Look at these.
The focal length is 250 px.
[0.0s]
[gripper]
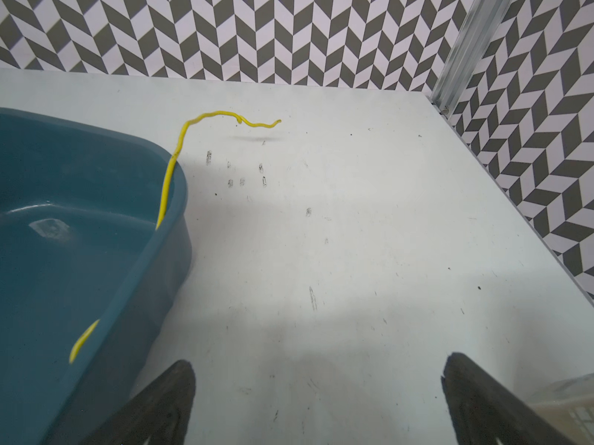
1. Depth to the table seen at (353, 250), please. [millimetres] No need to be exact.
Approximately 223 mm.
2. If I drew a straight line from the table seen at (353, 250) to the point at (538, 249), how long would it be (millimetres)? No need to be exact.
Approximately 190 mm.
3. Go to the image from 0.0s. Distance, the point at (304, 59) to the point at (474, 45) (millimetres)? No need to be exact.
Approximately 276 mm.
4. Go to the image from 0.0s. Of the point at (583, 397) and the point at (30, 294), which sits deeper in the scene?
The point at (30, 294).
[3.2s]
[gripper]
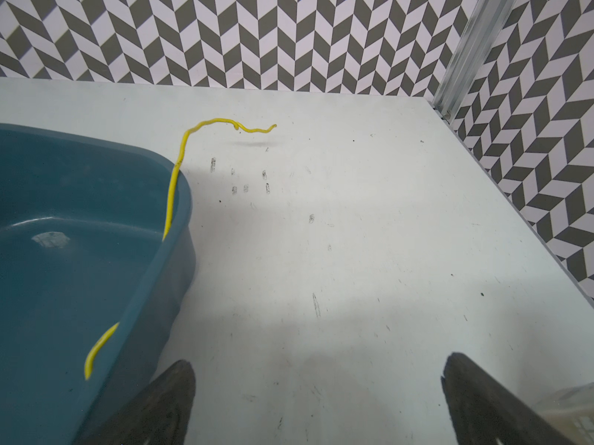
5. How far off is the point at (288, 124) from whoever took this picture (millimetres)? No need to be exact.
Approximately 371 mm.
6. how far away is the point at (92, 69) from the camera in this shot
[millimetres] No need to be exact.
Approximately 399 mm.
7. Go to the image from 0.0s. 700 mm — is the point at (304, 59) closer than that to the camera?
Yes.
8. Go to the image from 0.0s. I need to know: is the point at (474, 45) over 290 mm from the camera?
Yes.
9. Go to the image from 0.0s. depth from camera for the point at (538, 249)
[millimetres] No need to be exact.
Approximately 239 mm.
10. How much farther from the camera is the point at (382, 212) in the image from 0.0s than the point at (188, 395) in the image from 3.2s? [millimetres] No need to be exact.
171 mm.
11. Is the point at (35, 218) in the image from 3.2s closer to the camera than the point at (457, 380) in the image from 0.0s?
No.
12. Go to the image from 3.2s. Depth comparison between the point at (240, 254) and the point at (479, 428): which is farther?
The point at (240, 254).
